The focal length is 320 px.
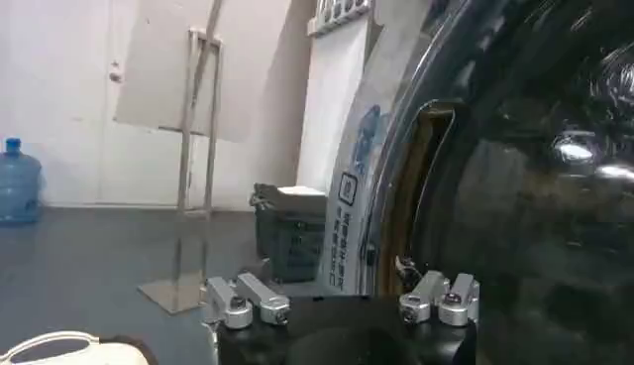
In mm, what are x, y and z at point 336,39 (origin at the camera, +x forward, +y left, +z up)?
(1686, -89, 773)

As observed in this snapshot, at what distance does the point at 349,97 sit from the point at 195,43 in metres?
0.735

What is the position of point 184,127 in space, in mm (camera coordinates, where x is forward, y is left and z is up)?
(1286, 538, 238)

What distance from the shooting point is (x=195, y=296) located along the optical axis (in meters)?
1.364

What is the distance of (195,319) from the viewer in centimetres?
119.5

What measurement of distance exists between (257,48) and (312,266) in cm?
105.1

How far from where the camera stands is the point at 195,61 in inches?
48.75

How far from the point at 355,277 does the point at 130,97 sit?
1207 millimetres

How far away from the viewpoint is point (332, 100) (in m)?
1.722

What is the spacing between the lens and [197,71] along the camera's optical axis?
126.7 centimetres

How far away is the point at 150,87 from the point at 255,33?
19.43 inches

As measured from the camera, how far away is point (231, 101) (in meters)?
1.422

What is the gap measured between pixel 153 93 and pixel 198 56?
0.228 m

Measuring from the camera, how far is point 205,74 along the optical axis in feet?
4.238

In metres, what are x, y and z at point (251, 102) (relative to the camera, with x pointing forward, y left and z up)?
(1.495, 0.316, 0.390)

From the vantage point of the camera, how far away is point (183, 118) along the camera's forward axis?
1.294 meters

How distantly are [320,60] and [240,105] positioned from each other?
62.1cm

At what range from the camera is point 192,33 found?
3.932 feet
